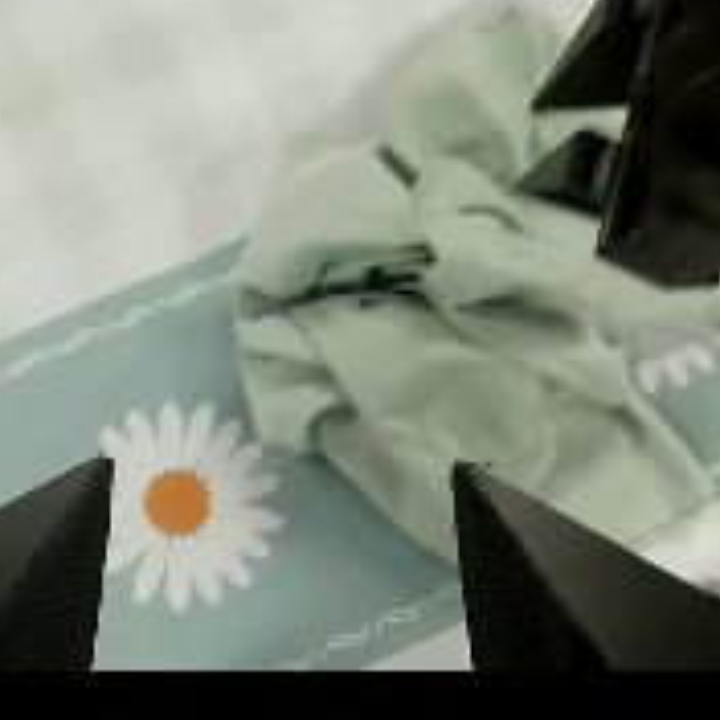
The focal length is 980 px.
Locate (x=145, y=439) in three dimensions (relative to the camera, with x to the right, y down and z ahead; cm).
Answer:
(-12.5, 4.7, 56.9)

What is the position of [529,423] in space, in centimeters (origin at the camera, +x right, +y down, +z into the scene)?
(10.1, 3.8, 59.7)

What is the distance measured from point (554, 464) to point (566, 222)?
0.15 metres

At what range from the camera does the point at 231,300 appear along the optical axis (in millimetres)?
587

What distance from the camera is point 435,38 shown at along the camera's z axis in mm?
626

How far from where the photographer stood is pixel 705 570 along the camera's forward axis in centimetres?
60.1

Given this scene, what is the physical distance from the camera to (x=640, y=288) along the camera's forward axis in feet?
2.00

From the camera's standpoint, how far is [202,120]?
599 millimetres

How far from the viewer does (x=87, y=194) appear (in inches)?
23.00

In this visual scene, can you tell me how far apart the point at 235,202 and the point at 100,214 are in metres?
0.08

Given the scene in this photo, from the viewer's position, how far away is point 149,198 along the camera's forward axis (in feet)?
1.93

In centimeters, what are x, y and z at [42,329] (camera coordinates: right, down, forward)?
(-18.7, -1.8, 57.0)

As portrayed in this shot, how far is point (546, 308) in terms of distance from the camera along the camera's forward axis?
23.72 inches

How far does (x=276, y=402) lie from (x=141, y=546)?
114 millimetres

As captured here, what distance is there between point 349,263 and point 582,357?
15.2 cm

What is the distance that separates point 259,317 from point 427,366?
0.10 metres

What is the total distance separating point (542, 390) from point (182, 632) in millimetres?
255

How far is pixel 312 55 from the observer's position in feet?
2.01
